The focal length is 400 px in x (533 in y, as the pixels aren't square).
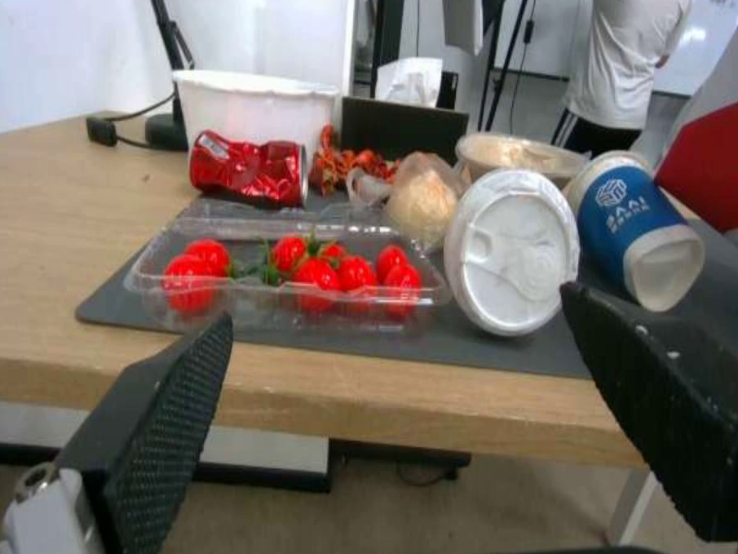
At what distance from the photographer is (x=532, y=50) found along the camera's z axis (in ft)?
7.88

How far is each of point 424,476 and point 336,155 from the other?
2.861 ft

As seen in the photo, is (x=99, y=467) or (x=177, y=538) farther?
(x=177, y=538)

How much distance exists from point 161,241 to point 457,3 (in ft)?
4.23

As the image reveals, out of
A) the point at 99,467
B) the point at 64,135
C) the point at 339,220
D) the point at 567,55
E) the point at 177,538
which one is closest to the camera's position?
the point at 99,467

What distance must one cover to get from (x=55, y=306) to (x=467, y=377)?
256 millimetres

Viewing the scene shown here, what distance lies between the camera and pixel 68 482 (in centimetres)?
6.2

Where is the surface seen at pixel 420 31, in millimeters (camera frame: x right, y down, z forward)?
(328, -1143, 2461)

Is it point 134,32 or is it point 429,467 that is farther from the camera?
point 429,467

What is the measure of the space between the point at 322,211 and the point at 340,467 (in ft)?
2.87

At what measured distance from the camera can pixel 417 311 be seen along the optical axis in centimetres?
25.2

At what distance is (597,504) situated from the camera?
46.42 inches

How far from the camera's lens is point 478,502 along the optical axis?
3.697 feet

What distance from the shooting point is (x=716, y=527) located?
72 millimetres

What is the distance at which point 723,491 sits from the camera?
0.07m

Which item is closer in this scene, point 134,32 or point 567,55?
point 134,32

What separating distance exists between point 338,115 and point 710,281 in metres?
0.58

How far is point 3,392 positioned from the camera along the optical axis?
0.20 m

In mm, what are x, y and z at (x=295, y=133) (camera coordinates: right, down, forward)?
(-87, -130, 478)

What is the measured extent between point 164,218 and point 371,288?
0.813 feet

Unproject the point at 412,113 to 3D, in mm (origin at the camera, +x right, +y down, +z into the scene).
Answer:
(78, -212, 686)

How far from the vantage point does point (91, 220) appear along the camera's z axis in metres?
0.35

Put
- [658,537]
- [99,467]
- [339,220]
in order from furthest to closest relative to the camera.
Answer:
[658,537]
[339,220]
[99,467]
